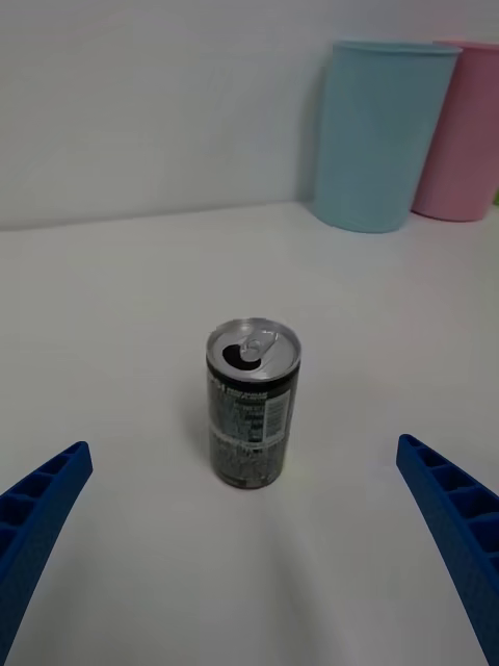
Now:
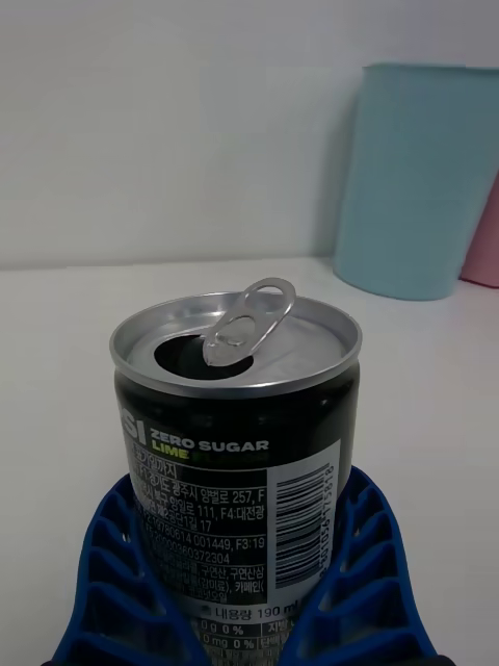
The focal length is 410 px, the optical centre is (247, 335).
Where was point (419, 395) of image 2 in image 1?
[368, 296]
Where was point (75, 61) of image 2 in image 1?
[101, 54]
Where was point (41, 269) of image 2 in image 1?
[82, 223]
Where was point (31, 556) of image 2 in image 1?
[144, 385]
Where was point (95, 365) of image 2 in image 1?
[147, 289]
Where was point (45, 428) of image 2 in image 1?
[128, 326]
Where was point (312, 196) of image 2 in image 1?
[292, 150]
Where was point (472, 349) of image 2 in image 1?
[411, 265]
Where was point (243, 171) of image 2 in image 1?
[236, 133]
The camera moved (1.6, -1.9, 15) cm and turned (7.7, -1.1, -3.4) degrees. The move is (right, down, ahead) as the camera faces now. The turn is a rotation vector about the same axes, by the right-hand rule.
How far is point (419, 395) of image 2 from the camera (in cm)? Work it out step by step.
Same point in image 1: (368, 296)
Lens distortion: small
Without the rotation = (368, 296) rotated by (-7.7, 1.1, 3.4) degrees = (377, 359)
Shift in x = 377 - 419 = -42 px
Pixels from centre = 377 - 247 = 130 px
Depth = (focal length * move right - pixels from centre * move ahead) / shift = (410 * 1.6 - 130 * 15) / (-42) = (656 - 1950) / (-42) = -1294 / (-42) = 30.8 cm
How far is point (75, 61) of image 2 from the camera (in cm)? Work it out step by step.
Same point in image 1: (101, 54)
Lens distortion: small
Without the rotation = (101, 54) rotated by (-7.7, 1.1, 3.4) degrees = (135, 123)
Shift in y = 123 - 61 = 62 px
Pixels from centre = 123 - 335 = -212 px
Depth = (focal length * move down - pixels from centre * move ahead) / shift = (410 * (-1.9) - (-212) * 15) / 62 = (-779 - (-3180)) / 62 = 2401 / 62 = 38.7 cm
